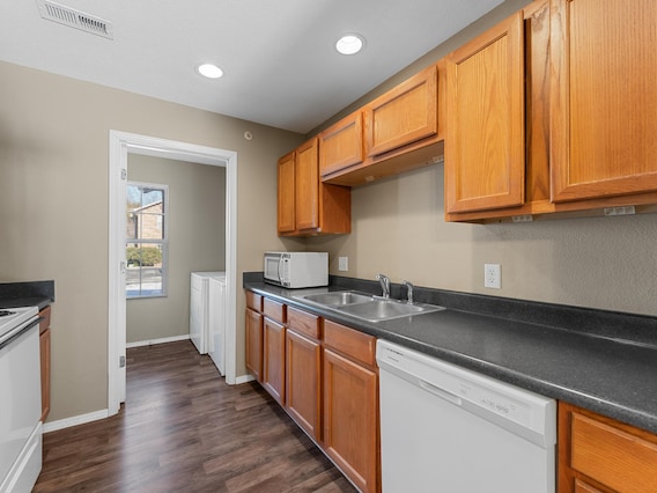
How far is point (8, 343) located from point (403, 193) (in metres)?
2.22

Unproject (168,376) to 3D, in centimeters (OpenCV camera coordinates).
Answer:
(-156, 126, 298)

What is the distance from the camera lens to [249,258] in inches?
115

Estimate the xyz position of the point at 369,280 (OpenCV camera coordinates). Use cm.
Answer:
(32, 26, 241)

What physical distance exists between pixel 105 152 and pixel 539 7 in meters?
2.75

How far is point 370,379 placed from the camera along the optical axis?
1.42 metres

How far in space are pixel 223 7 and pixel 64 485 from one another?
2.64 meters

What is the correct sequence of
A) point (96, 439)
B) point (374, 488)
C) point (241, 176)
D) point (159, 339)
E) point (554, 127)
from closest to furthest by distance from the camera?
point (554, 127), point (374, 488), point (96, 439), point (241, 176), point (159, 339)

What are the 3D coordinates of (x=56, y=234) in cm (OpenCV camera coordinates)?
(-193, -9, 217)

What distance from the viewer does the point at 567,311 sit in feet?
4.32

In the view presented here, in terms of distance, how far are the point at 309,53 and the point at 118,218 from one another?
1.86 meters

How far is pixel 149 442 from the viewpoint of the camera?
78.3 inches

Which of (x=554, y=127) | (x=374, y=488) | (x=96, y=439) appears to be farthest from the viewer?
(x=96, y=439)

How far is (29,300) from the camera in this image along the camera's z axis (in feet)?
6.49

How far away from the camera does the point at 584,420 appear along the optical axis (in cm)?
77

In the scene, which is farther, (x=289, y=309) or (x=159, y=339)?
(x=159, y=339)

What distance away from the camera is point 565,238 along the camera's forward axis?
1349 mm

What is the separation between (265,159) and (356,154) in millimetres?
1334

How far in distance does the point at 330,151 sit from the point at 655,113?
171 cm

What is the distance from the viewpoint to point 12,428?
1383 millimetres

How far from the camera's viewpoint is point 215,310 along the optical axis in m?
3.23

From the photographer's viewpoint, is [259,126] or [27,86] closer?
[27,86]

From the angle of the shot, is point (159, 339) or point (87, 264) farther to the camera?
point (159, 339)
